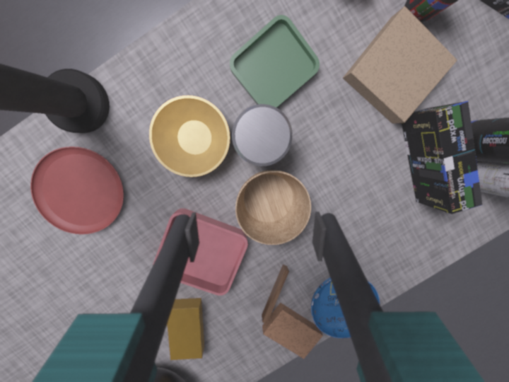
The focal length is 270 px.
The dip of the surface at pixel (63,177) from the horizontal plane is 0 degrees.
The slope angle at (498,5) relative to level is 90 degrees.
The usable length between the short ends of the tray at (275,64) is 99 millimeters.
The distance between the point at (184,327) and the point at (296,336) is 195 millimeters.
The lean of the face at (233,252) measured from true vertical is 90 degrees.
